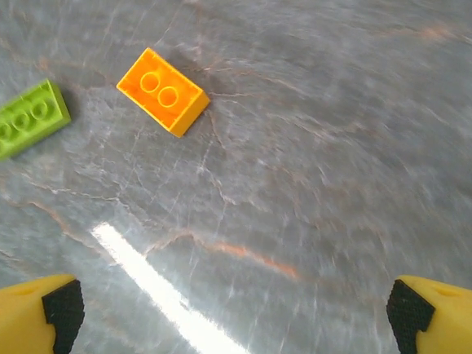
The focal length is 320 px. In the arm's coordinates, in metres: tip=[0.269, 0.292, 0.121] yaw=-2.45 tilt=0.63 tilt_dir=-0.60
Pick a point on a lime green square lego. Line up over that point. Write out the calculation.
Lime green square lego: pixel (32, 116)
Going straight down, the gripper lands at: (268, 253)
Offset right in the image ≈ -0.166 m
Offset up in the image ≈ 0.093 m
Image right, in the arm's axes = (cos(yaw), sin(yaw)) = (cos(-2.45), sin(-2.45)) = (-0.770, -0.638)
Image up, in the arm's axes = (-sin(yaw), cos(yaw)) = (0.638, -0.770)
Move = offset right × image right + offset up × image up = -0.166 × (-0.770, -0.638) + 0.093 × (0.638, -0.770) = (0.187, 0.034) m
Target = tip + move = (0.269, 0.292) + (0.187, 0.034) = (0.456, 0.326) m
Length of the move = √(0.187² + 0.034²) = 0.190 m
Lined up to begin with (within 0.02 m)? 0.190 ≥ 0.02, so no
